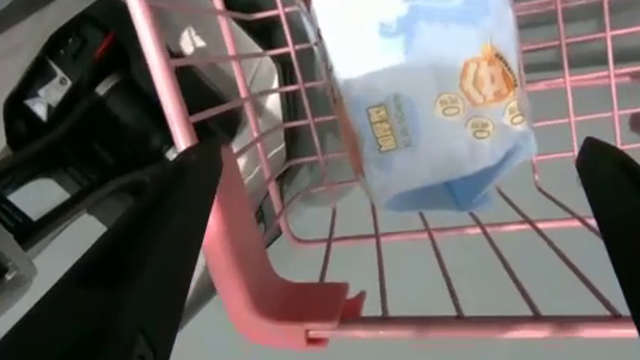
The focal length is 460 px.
> What is the distance between the camera and pixel (82, 357) in inches? Return JSON.
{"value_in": 2.9}
> Give me the depth of pixel (469, 63). I need it in inches. Return JSON.
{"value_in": 6.0}
> Looking at this photo, would you say pixel (456, 180) is nearer to the camera than pixel (630, 262)? Return JSON.
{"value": false}
> Report the depth value at pixel (128, 276). I need it in inches. Return JSON.
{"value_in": 3.5}
> Is pixel (58, 359) located more distant from the camera compared to pixel (595, 267)? Return JSON.
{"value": false}
> What is the distance between pixel (58, 359) and pixel (595, 267), measured point to point in inches? Return JSON.
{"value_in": 37.1}
> how far apart pixel (82, 357) and pixel (456, 180)
I need it in inches. Return JSON.
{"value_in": 5.3}
